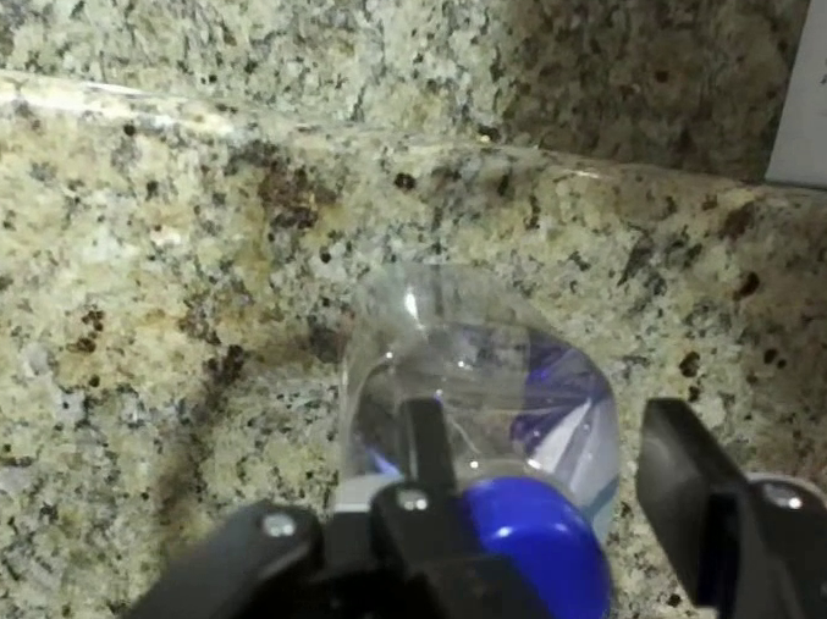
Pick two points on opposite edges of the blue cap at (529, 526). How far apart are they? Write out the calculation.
Physical size ≈ 2.9 cm
Opposite edges: (487, 480), (607, 612)
Size in pixels = √((607 − 487)² + (612 − 480)²) = 178 px
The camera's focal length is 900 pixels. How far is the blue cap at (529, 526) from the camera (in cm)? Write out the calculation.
Distance from the camera = focal length × physical size ÷ size in pixels = 900 × 2.9 ÷ 178 = 14.7 cm
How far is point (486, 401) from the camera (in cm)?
19.3
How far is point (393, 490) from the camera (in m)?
0.131
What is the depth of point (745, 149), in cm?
42.4
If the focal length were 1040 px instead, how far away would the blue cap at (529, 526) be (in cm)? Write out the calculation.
Distance from the camera = focal length × physical size ÷ size in pixels = 1040 × 2.9 ÷ 178 = 16.9 cm
